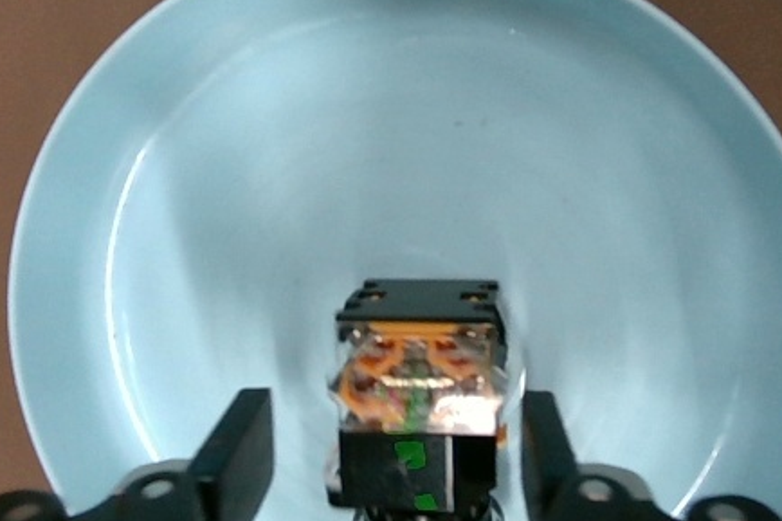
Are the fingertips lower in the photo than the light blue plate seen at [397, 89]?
Yes.

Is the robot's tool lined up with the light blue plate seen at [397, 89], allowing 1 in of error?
no

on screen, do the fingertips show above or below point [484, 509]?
In the photo, the fingertips are above point [484, 509].

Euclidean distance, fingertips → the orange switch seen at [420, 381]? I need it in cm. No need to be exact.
Distance is 3 cm.

